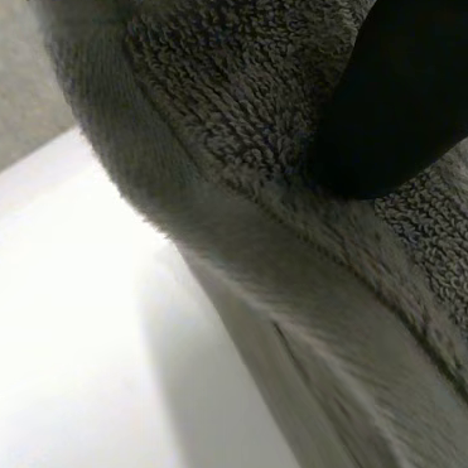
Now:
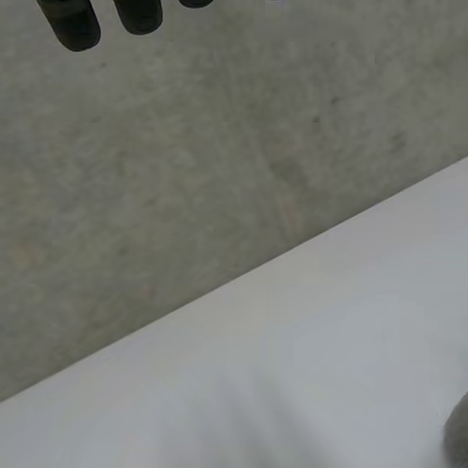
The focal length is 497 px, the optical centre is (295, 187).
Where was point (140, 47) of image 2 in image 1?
out of view
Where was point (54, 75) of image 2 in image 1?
out of view
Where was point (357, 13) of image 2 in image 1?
out of view
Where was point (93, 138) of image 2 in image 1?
out of view
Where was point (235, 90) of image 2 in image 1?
out of view
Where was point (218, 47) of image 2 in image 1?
out of view
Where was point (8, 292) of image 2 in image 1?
out of view
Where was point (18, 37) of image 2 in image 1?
out of view
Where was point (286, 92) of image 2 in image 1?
out of view
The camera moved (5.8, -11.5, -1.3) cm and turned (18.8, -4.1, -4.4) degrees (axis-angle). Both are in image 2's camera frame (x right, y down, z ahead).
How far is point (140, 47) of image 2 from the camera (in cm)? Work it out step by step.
Match in image 1: out of view, so can't triangulate
Depth by eye ≈ 60.7 cm
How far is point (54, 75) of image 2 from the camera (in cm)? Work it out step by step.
Match in image 1: out of view, so can't triangulate
Depth by eye ≈ 57.5 cm
